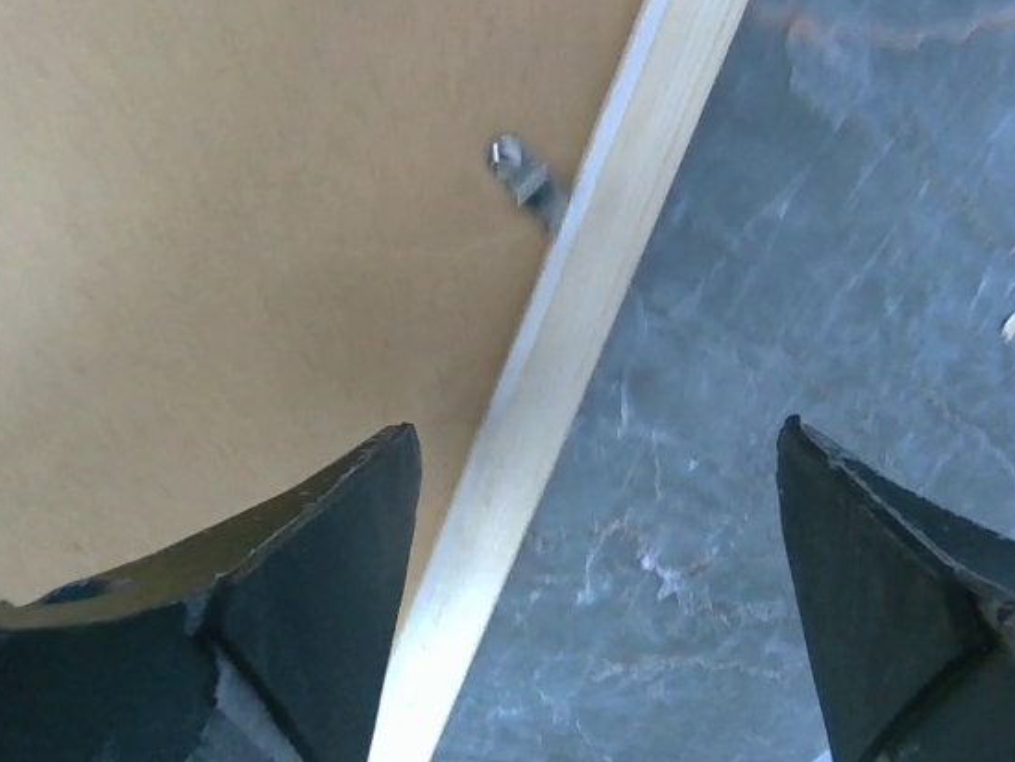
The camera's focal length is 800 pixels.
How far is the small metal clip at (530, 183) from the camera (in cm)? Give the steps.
Real size: about 2.1 cm
Endpoints: (492, 143), (562, 217)
Size in pixels = sqrt((562 - 492)^2 + (217 - 143)^2) = 102 px
Depth = focal length * real size / size in pixels = 800 * 2.1 / 102 = 16.5 cm
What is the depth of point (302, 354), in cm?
16.0
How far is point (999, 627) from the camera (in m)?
0.067
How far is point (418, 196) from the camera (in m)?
0.156
